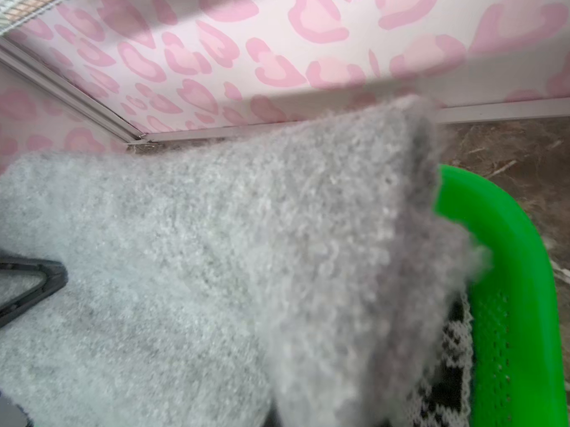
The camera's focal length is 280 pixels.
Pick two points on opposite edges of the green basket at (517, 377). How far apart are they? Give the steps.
Actual size ≈ 4.8 cm
Edges: (470, 304), (554, 290)
Size in the image = √((554 − 470)² + (304 − 290)²) = 85 px
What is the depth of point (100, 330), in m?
0.186
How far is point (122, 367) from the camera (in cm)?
17.6
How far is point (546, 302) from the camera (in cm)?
13.3
